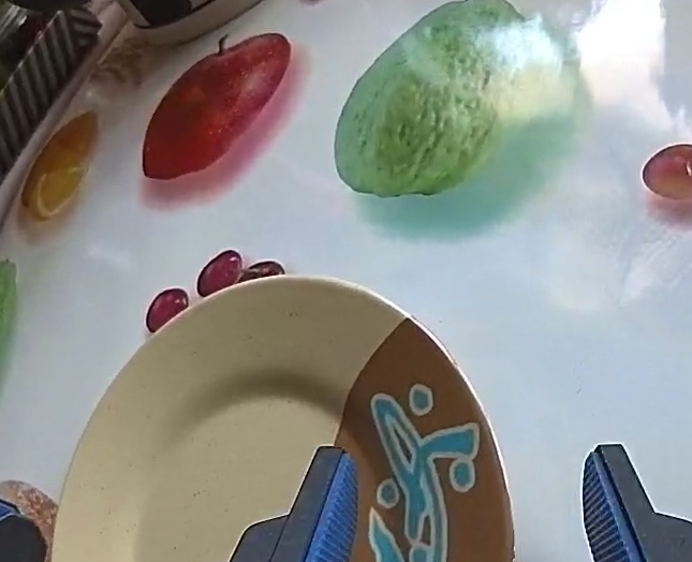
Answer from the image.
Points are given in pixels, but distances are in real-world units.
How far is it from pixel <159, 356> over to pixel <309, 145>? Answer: 9.2 cm
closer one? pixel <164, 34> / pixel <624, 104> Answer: pixel <624, 104>
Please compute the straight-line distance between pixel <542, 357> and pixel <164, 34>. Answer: 28.3 cm
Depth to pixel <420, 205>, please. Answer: 19.4 cm
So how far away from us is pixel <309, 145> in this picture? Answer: 23.4 cm
